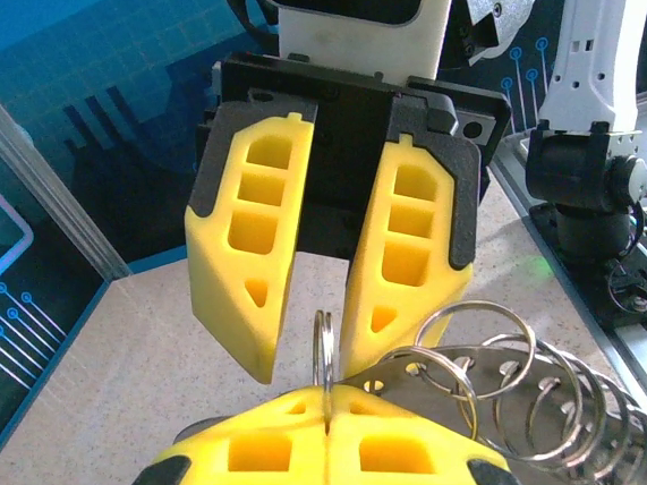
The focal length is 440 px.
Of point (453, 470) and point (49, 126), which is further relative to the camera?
point (49, 126)

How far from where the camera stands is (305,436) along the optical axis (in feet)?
0.227

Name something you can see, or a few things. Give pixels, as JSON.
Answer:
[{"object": "keyring", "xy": [322, 343]}]

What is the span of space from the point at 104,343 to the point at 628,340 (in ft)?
2.209

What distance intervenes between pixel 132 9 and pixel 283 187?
26.51 inches

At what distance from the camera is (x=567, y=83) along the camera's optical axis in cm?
36.8

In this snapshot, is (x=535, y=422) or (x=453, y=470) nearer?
(x=453, y=470)

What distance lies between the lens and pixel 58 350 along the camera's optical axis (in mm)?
728

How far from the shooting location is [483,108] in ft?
0.467

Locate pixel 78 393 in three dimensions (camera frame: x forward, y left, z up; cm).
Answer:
(59.6, 33.6, -20.8)

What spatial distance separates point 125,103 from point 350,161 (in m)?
0.688

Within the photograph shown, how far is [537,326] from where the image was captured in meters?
0.415

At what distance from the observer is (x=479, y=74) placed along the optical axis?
65.8 cm

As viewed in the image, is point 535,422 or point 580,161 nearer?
point 535,422

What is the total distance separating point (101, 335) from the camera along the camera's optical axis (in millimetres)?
696

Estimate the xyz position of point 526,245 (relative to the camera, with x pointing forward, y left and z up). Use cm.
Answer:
(50.7, -23.3, -0.3)

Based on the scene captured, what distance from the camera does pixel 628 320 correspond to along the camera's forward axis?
0.379 m

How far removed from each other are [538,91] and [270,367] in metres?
0.715
